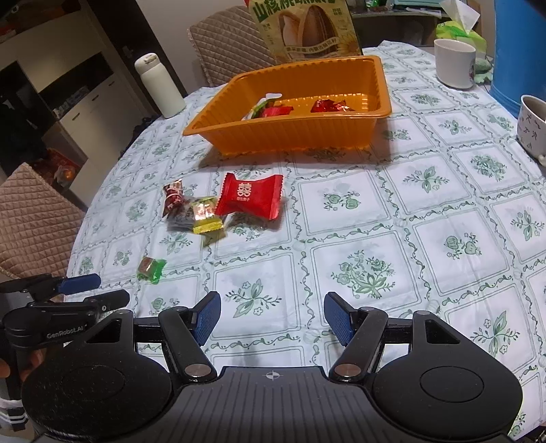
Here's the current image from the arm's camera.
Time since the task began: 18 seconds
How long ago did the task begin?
The task began 18 seconds ago.

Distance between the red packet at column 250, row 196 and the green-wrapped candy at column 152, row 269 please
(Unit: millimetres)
146mm

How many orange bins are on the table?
Just one

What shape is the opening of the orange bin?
Roughly rectangular

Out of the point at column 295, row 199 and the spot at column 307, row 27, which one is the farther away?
the spot at column 307, row 27

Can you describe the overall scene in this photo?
A table covered with a white cloth printed with green leafy sprigs holds an orange bin with a few wrapped items inside and several more wrapped items lying in front of it. Cups, a white bottle and a large printed bag stand around the edges. Black gripper jaws reach in from the bottom, and another black gripper is visible at the left.

